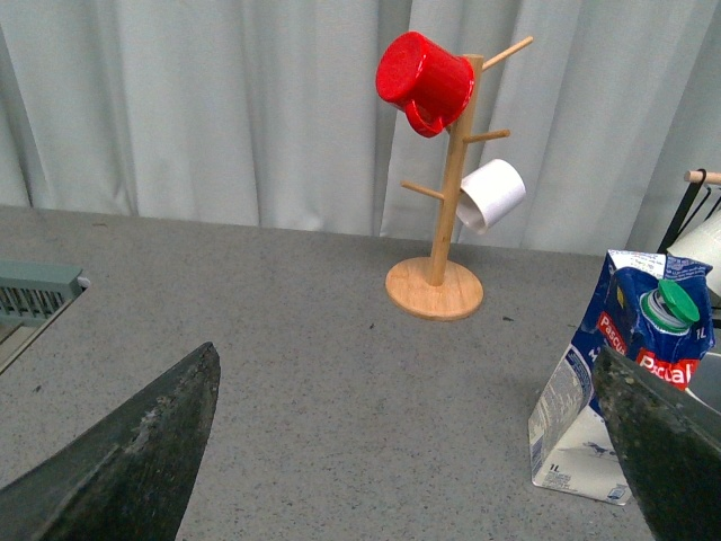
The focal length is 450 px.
[INFO] L/R of the red mug w.r.t. gripper: right
[INFO] forward reach from the fingertips to the red mug: 36.0 cm
